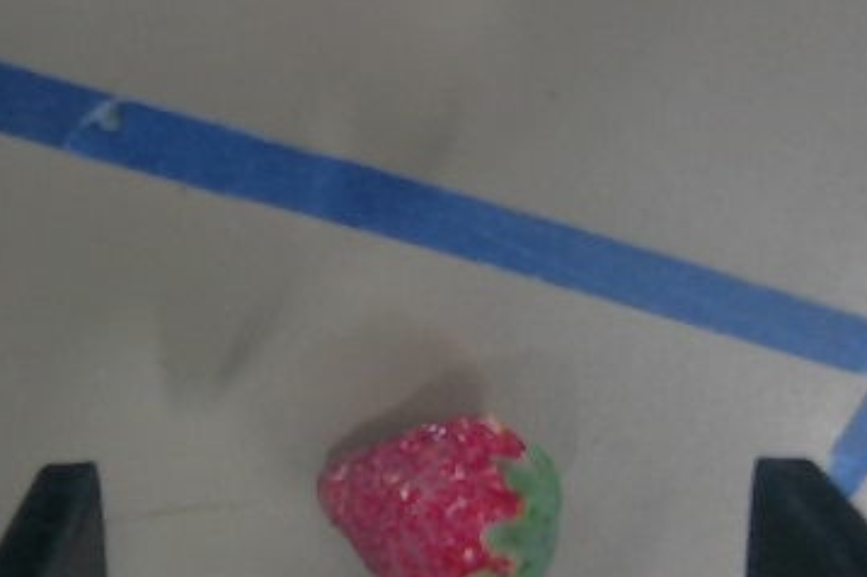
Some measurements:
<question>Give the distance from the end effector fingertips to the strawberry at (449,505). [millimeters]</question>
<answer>4 mm</answer>
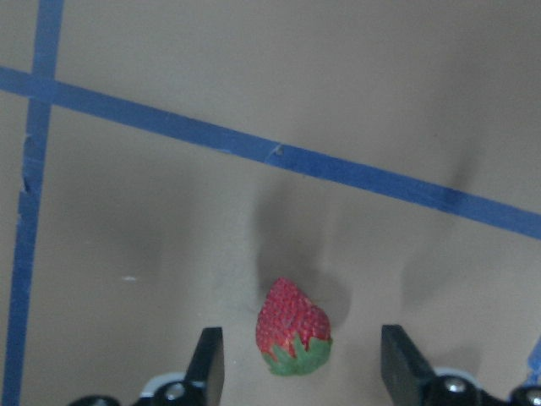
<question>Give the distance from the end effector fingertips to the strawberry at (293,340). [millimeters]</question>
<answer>14 mm</answer>
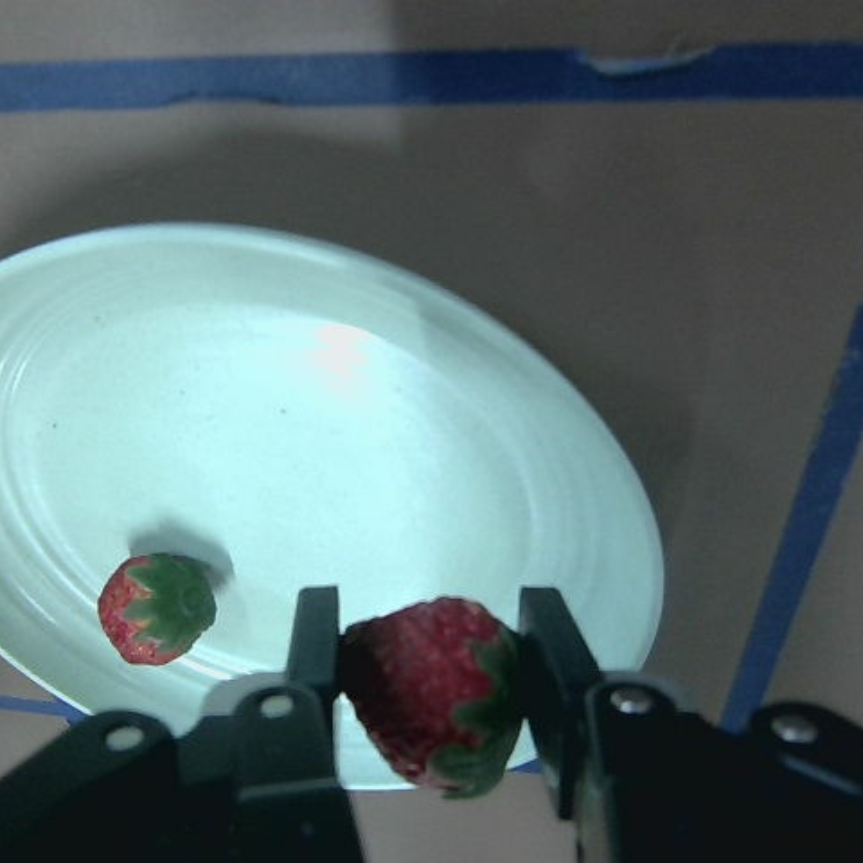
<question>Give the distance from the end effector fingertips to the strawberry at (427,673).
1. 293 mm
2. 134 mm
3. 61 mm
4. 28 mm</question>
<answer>4</answer>
